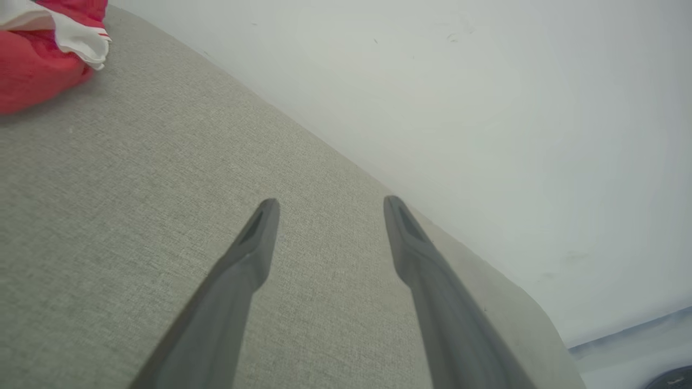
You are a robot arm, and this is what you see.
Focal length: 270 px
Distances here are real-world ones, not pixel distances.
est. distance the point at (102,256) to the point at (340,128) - 51.2 cm
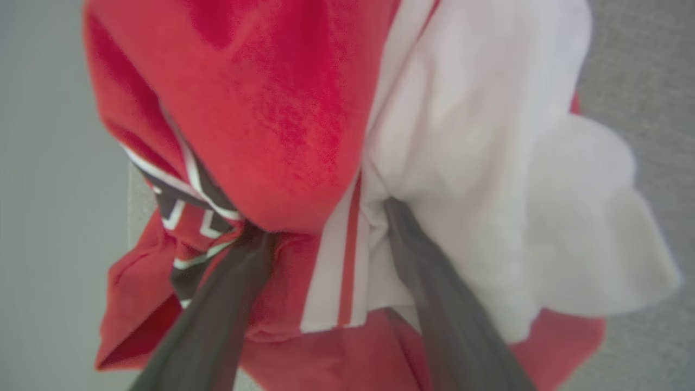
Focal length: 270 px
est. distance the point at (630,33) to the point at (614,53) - 0.8 cm
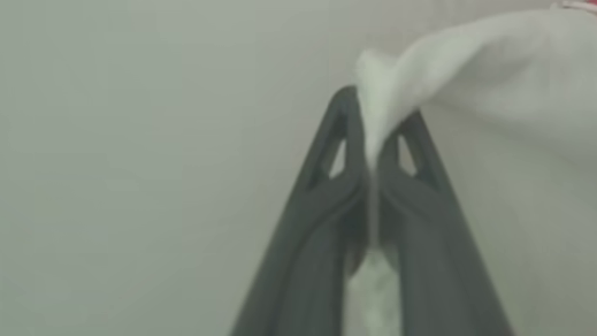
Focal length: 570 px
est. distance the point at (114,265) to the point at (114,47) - 12.6 cm
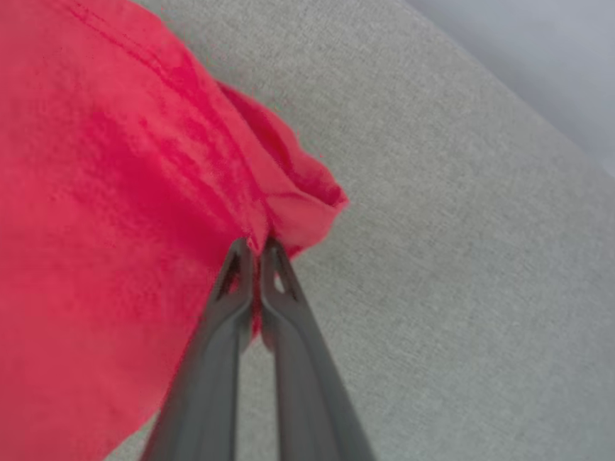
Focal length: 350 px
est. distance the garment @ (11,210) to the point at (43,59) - 7.6 cm
